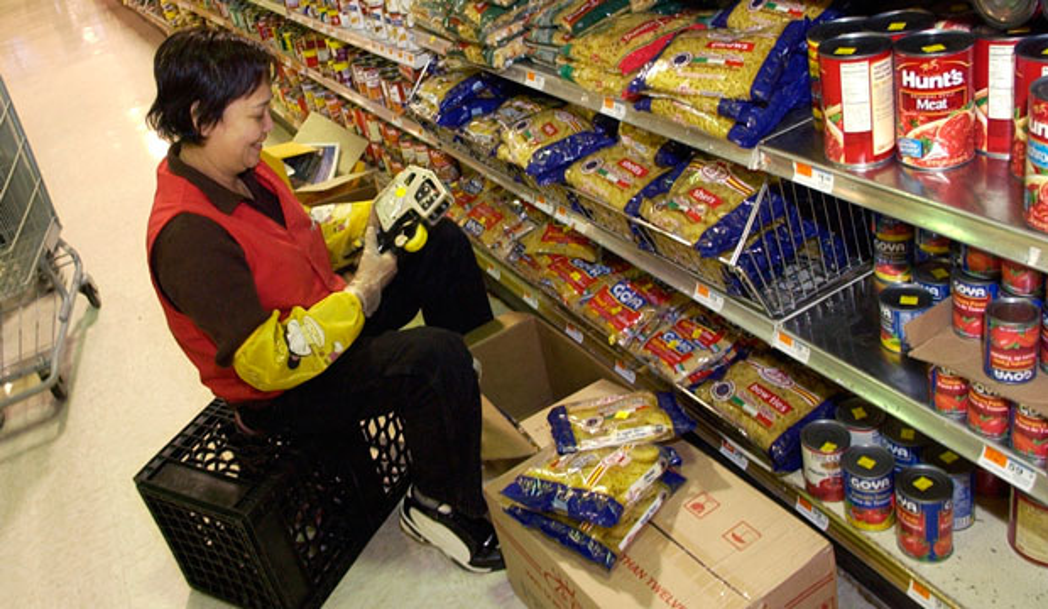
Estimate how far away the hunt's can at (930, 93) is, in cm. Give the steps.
Edges: (934, 31), (935, 172)
Physical span ≈ 22.8 cm
Span in the image = sqrt((935 - 934)^2 + (172 - 31)^2) = 141 px
Focal length ≈ 960 px
Distance from the camera = focal length * physical span / span in the image = 960 * 22.8 / 141 = 155.2 cm
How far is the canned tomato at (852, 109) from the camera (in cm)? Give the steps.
Edges: (854, 33), (861, 169)
Physical span ≈ 23.0 cm
Span in the image = sqrt((861 - 854)^2 + (169 - 33)^2) = 136 px
Distance from the camera = focal length * physical span / span in the image = 960 * 23.0 / 136 = 162.4 cm
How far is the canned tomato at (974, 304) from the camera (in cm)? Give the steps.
Edges: (974, 275), (974, 339)
Physical span ≈ 11.3 cm
Span in the image = 339 - 275 = 64 px
Distance from the camera = focal length * physical span / span in the image = 960 * 11.3 / 64 = 169.5 cm
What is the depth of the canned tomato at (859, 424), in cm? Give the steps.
Edges: (835, 418), (884, 418)
Physical span ≈ 10.5 cm
Span in the image = 884 - 835 = 49 px
Distance from the camera = focal length * physical span / span in the image = 960 * 10.5 / 49 = 205.7 cm
